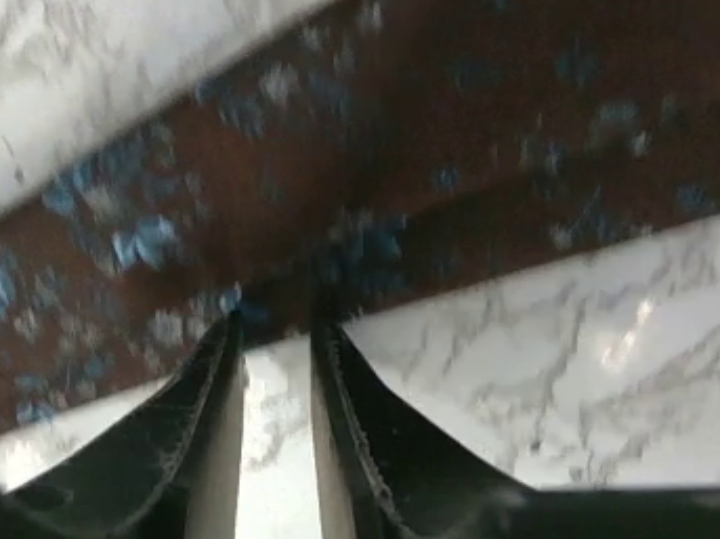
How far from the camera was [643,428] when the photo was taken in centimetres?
14.5

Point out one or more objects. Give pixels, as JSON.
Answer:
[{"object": "tie", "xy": [460, 118]}]

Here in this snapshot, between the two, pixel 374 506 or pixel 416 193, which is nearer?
pixel 374 506

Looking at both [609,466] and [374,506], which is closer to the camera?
[374,506]

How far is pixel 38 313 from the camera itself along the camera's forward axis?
0.512 feet

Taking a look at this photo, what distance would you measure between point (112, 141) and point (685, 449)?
0.367ft

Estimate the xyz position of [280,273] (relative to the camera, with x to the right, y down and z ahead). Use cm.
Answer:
(-1.4, 0.1, 14.3)

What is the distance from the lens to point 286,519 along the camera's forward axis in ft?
0.586

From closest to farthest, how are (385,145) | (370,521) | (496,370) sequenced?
(370,521) → (385,145) → (496,370)

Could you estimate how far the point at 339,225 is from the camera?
0.444 feet

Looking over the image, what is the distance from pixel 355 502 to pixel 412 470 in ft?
0.037

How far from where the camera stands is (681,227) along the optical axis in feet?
0.415

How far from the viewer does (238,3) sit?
12.6 cm

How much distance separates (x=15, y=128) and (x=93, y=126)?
1.7 cm

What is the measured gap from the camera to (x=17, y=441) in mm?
189

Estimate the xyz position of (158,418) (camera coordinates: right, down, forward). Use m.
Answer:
(-0.024, 0.018, 0.097)

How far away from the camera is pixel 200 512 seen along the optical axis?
7.3cm
